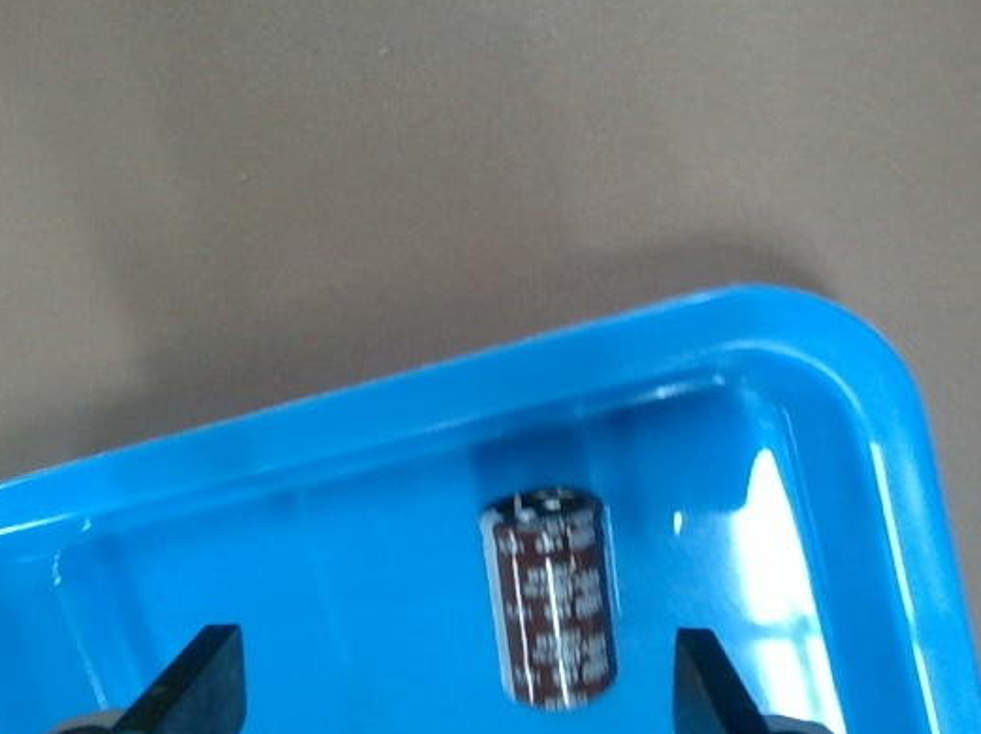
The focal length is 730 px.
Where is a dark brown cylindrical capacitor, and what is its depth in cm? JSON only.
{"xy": [546, 563], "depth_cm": 16.7}
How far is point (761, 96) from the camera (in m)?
0.17
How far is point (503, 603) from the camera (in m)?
0.17
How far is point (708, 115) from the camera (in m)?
0.17
